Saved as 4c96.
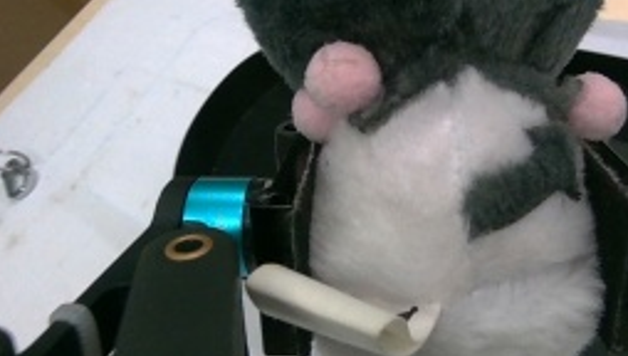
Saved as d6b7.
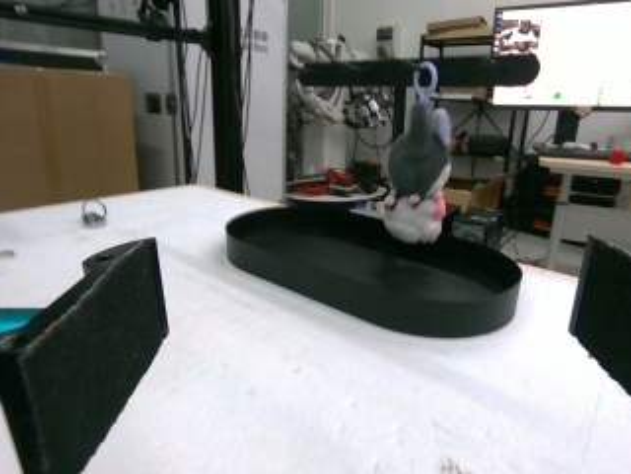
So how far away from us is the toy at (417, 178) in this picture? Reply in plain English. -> Its depth is about 0.368 m.
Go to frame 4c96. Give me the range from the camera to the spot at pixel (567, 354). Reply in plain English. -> 0.079 m.
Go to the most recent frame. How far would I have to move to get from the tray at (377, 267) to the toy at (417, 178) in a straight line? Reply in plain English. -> roughly 0.100 m
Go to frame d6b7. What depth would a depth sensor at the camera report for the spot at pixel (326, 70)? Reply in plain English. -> I'd estimate 0.441 m.
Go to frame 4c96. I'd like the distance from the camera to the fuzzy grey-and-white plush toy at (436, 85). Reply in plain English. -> The camera is 0.072 m from the fuzzy grey-and-white plush toy at (436, 85).
